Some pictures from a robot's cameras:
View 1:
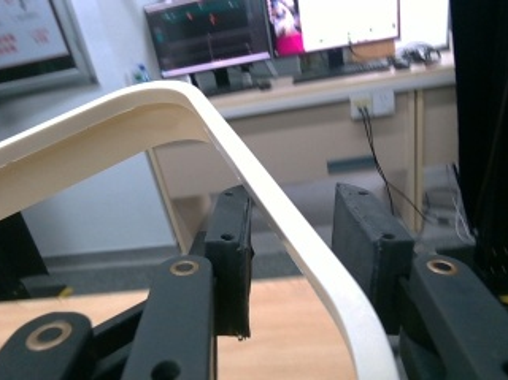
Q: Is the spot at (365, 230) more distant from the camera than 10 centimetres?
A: No
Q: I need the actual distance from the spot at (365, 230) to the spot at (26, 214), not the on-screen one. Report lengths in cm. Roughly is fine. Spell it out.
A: Two hundred nine centimetres
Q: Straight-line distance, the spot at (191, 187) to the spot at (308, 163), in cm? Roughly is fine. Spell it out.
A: Fifty-six centimetres
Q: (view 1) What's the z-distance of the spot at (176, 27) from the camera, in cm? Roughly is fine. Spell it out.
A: One hundred seventy centimetres
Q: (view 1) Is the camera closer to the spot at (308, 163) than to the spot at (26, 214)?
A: Yes
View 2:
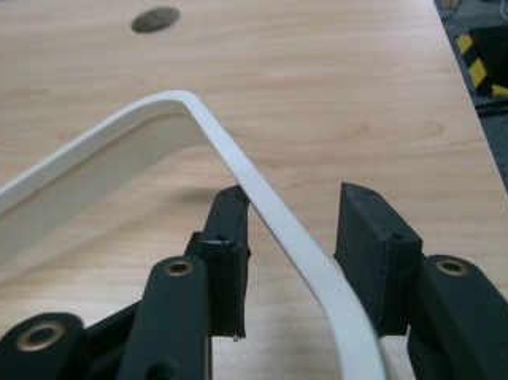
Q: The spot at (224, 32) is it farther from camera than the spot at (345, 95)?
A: Yes
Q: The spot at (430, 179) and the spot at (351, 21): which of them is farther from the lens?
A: The spot at (351, 21)
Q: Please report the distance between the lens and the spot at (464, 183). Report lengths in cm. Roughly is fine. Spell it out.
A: Seventeen centimetres
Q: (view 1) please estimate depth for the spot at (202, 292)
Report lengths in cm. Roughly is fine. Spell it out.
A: Six centimetres
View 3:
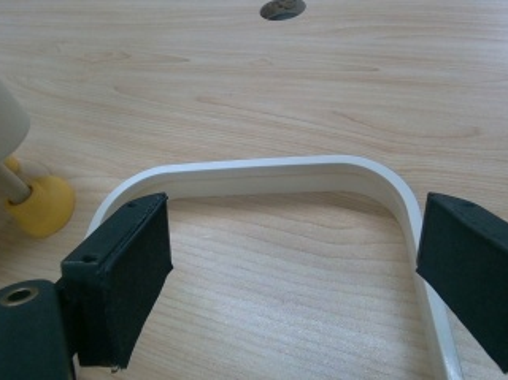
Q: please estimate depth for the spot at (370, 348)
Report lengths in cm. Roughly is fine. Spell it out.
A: Sixteen centimetres
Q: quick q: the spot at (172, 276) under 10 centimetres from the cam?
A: No
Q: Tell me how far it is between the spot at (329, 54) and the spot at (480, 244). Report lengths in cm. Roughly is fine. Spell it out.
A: Twenty-six centimetres
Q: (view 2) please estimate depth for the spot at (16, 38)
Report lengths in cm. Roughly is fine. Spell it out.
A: Thirty-six centimetres
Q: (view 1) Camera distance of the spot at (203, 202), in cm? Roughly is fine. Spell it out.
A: Two hundred thirteen centimetres
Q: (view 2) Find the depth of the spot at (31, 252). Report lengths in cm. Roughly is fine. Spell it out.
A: Nineteen centimetres
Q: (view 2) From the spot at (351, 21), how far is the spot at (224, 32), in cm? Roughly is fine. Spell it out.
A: Eleven centimetres
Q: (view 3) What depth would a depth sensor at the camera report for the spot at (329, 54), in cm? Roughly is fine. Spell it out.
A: Thirty centimetres
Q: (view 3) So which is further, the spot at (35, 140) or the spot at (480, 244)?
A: The spot at (35, 140)
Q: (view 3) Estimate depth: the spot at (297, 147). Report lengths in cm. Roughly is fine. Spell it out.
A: Twenty-four centimetres
